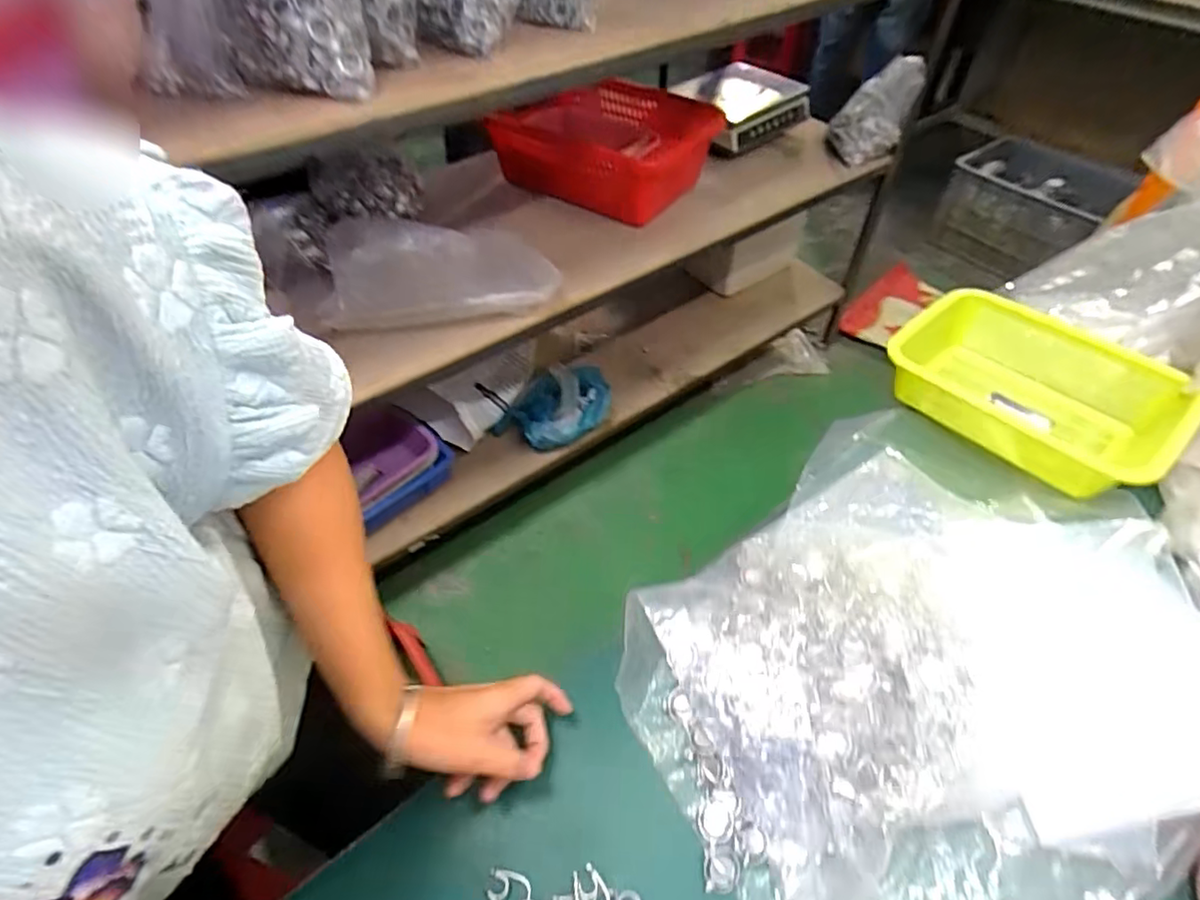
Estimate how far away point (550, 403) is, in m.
1.274
